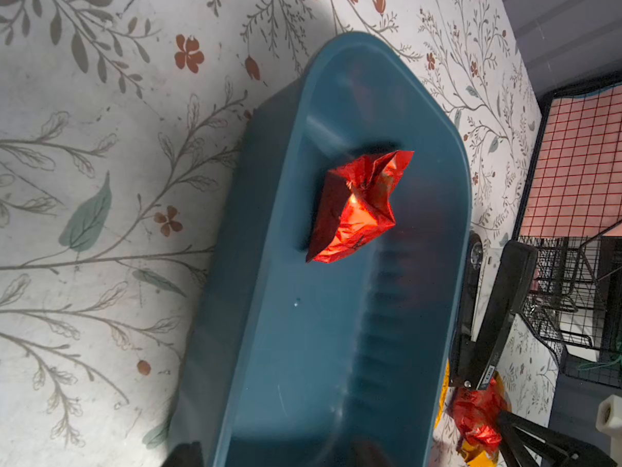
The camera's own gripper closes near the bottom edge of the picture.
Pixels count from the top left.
- How big a vertical shift, in the gripper frame, aims the gripper at the red sachet seen at [355, 217]?
- 1.8 centimetres up.
- I need the approach-axis distance from the fingertips to the red sachet seen at [355, 217].
- 13.2 centimetres.
- Would the gripper have to move left or right to meet the red sachet seen at [355, 217]?
- Right.
